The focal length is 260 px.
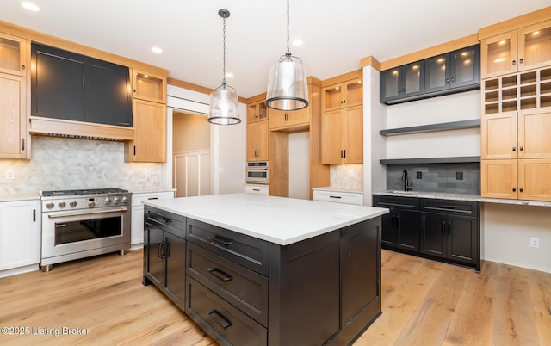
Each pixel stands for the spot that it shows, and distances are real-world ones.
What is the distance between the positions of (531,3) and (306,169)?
364 centimetres

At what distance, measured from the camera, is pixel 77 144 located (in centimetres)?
368

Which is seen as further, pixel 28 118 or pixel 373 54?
pixel 373 54

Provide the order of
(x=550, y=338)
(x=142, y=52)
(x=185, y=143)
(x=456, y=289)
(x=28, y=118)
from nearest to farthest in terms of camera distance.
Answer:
(x=550, y=338), (x=456, y=289), (x=28, y=118), (x=142, y=52), (x=185, y=143)

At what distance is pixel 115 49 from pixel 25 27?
0.89 metres

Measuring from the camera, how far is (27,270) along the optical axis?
2938 mm

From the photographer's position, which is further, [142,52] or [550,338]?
[142,52]

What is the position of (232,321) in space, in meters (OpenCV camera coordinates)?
(-0.26, 0.89, 1.53)

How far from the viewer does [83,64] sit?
133 inches

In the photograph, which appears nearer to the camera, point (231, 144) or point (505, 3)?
point (505, 3)

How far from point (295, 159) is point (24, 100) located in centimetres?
420

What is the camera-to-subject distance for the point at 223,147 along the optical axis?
211 inches

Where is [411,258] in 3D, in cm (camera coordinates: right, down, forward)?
(180, 114, 340)

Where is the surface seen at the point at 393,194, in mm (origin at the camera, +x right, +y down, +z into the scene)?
(1638, 306, 3572)

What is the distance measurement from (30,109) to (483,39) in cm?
542

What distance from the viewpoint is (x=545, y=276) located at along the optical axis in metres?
2.79

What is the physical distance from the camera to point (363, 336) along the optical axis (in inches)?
71.7

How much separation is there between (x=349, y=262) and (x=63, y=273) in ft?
10.5

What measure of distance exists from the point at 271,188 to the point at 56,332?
3.75 meters

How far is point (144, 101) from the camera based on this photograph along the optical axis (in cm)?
397

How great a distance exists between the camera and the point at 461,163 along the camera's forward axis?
349cm

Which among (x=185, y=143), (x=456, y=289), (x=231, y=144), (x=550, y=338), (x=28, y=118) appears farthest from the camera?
(x=185, y=143)

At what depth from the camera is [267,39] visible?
320 centimetres
